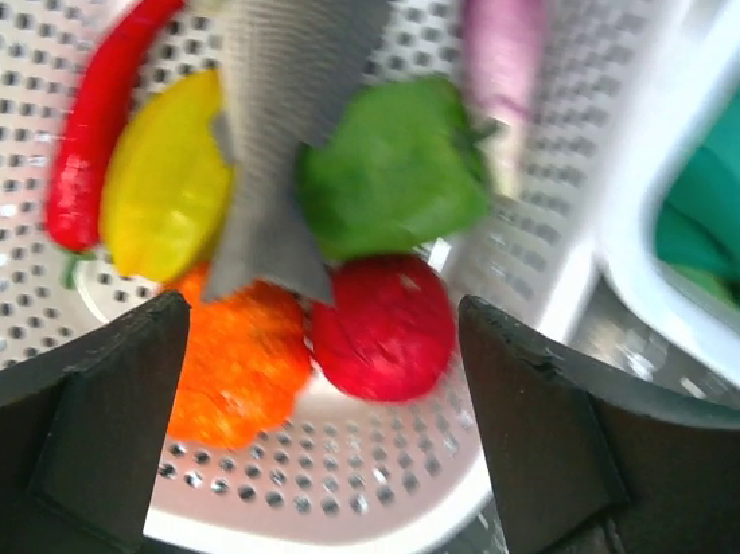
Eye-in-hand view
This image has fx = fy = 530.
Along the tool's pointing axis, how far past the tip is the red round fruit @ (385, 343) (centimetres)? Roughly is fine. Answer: 2 cm.
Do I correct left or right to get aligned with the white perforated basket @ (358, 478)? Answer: Going by the photo, right.
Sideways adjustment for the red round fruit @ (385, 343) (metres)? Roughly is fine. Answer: Something like 0.02 m to the right.
